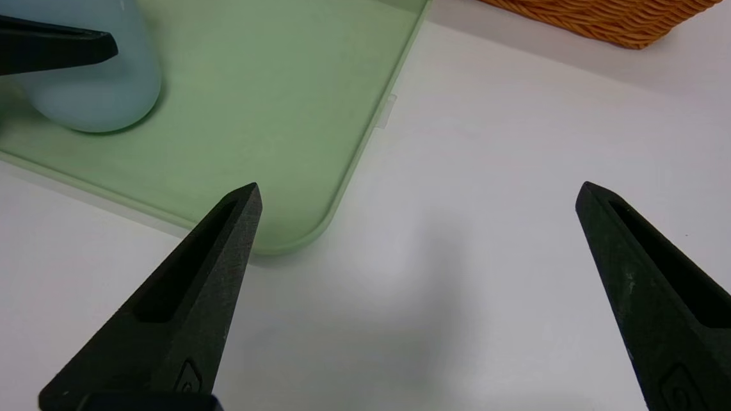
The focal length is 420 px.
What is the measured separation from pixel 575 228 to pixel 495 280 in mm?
63

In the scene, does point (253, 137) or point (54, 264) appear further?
point (253, 137)

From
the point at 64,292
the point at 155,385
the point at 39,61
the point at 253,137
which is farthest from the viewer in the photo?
the point at 253,137

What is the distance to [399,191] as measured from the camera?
24.4 centimetres

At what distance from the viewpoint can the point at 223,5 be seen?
1.016 feet

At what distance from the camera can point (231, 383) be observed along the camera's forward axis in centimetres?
18.8

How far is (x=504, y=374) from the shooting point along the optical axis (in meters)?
0.196

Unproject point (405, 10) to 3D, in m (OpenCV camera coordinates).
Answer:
(0.031, -0.150, 0.322)

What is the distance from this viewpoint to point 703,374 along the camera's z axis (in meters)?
0.063

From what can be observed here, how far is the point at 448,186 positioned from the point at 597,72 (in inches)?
6.53

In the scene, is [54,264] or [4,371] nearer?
[4,371]

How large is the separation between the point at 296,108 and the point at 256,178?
5.7cm

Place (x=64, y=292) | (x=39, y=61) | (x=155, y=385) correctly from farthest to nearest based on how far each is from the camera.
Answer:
1. (x=64, y=292)
2. (x=39, y=61)
3. (x=155, y=385)

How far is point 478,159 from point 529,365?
0.124 metres

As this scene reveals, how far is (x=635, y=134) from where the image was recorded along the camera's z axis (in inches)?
11.00

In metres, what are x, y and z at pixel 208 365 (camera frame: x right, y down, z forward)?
(-0.031, 0.032, 0.083)

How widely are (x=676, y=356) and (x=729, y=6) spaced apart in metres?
0.452

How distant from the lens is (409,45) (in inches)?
11.85

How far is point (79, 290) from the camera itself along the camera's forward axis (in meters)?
0.205

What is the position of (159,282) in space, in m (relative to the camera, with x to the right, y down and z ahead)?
(-0.040, 0.015, 0.082)

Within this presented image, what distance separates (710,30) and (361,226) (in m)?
0.356

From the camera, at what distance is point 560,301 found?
8.51 inches
